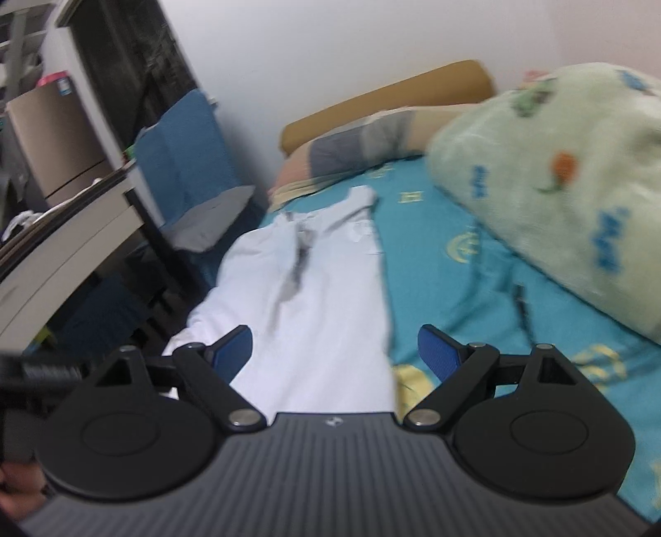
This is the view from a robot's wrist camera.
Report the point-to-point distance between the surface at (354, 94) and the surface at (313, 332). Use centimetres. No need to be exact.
102
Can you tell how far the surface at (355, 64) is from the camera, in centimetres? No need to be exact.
100
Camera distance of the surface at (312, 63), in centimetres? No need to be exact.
103
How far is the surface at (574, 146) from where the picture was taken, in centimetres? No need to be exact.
24
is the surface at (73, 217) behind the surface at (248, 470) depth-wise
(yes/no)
Yes
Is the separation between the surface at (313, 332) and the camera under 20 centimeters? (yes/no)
No
